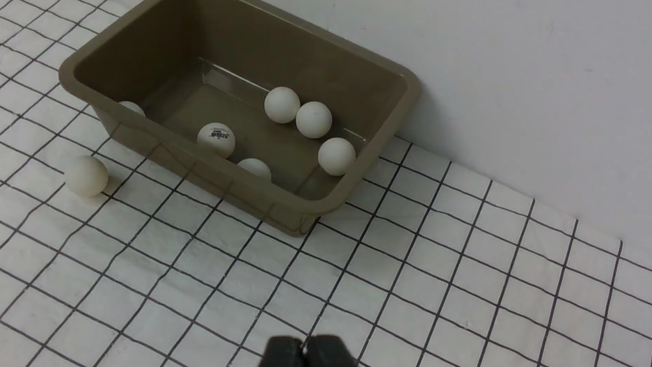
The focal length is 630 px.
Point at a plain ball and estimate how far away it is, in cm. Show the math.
Position in the image: (280, 102)
Edge pixels: (264, 105), (300, 105)
Span in pixels = 300 - 264 = 36 px
Actual span ≈ 4.0 cm
Depth = focal length × actual span / span in pixels = 630 × 4.0 / 36 = 70.0 cm
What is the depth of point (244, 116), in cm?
72.8
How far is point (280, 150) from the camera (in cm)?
70.0
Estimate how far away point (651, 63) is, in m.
0.533
